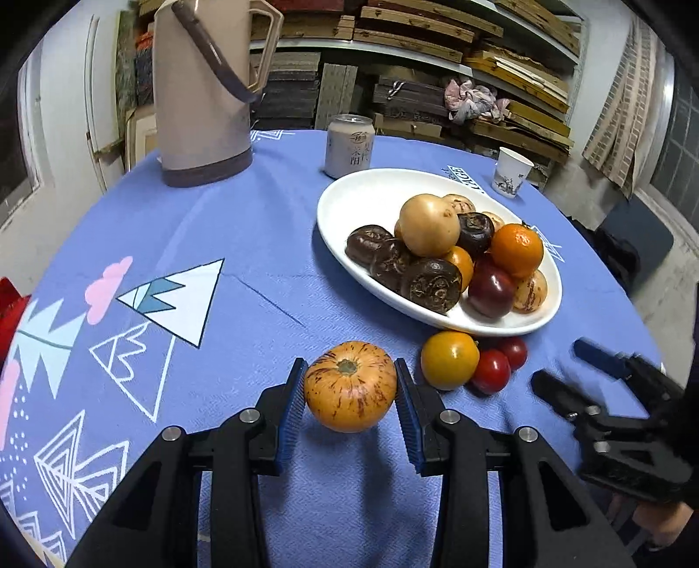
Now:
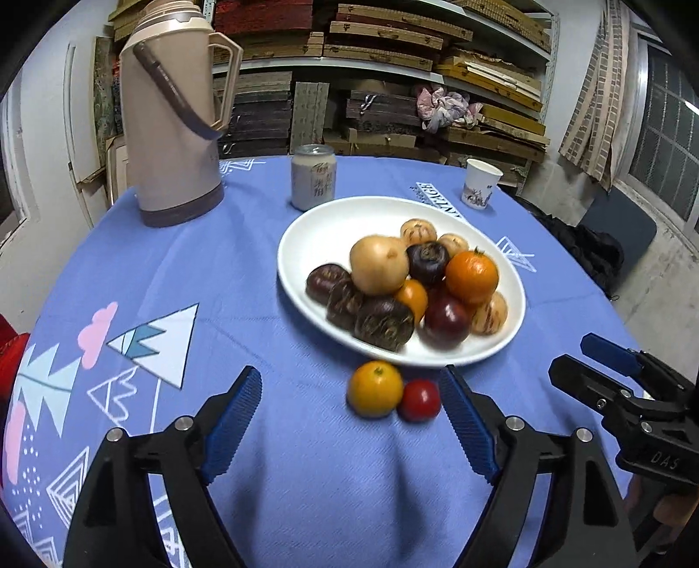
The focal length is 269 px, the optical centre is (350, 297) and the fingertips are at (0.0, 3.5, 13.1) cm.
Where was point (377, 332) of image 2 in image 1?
[426, 293]
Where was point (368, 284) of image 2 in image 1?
[420, 241]
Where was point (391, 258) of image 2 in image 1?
[446, 217]
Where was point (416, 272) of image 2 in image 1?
[463, 239]
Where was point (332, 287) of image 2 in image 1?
[377, 246]
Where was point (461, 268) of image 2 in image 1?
[508, 239]
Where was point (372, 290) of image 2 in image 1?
[423, 249]
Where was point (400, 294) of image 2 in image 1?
[449, 258]
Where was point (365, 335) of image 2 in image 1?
[413, 296]
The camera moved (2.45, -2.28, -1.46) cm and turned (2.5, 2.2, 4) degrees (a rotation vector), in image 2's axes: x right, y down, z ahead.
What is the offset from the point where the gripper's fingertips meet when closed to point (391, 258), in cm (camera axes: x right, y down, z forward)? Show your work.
Match in image 1: (446, 217)
Lens distortion: too large to triangulate
Estimated depth ~ 18.3 cm
Right of the camera = (x - centre x) * depth / focal length = (391 - 350) * 18.3 / 269 = 2.8 cm
Down from the camera = (y - centre y) * depth / focal length = (258 - 297) * 18.3 / 269 = -2.7 cm
From the fingertips = (right, down, depth) - fingertips = (2.8, -2.7, 18.3) - (0.0, 3.5, 13.1) = (2.8, -6.2, 5.2) cm
Would the fingertips close on that exact spot? no
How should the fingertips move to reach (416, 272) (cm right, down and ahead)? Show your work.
Match in image 1: (463, 239)
Lens distortion: too large to triangulate
Estimated depth ~ 22.6 cm
Right of the camera = (x - centre x) * depth / focal length = (416 - 350) * 22.6 / 269 = 5.5 cm
Down from the camera = (y - centre y) * depth / focal length = (272 - 297) * 22.6 / 269 = -2.1 cm
From the fingertips = (right, down, depth) - fingertips = (5.5, -2.1, 22.6) - (0.0, 3.5, 13.1) = (5.5, -5.6, 9.5) cm
Would the fingertips close on that exact spot? no
